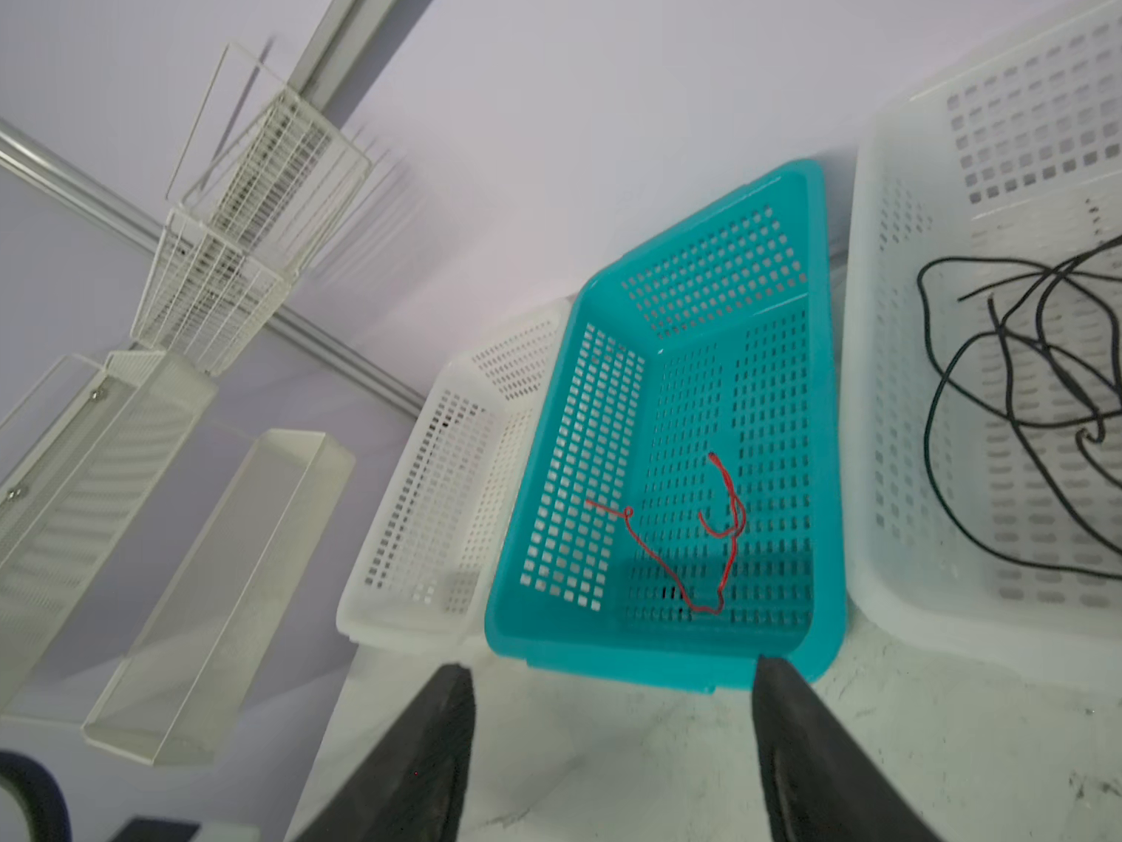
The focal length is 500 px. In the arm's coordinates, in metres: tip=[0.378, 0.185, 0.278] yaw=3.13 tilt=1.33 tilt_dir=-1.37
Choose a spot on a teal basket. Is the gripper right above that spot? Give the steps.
Teal basket: at (697, 348)
Where the gripper would land: (961, 831)
Offset right in the picture ≈ -0.071 m
Offset up in the picture ≈ 0.371 m
Picture right, in the arm's axes = (cos(yaw), sin(yaw)) = (cos(3.13), sin(3.13)) = (-1.000, 0.012)
Picture up, in the arm's axes = (-sin(yaw), cos(yaw)) = (-0.012, -1.000)
Move = offset right × picture right + offset up × picture up = -0.071 × (-1.000, 0.012) + 0.371 × (-0.012, -1.000) = (0.067, -0.372) m
Goal = tip + move = (0.378, 0.185) + (0.067, -0.372) = (0.445, -0.187) m
Distance to move = √(0.067² + (-0.372)²) = 0.378 m
Lined up (within 0.02 m)? 0.378 ≥ 0.02, so no
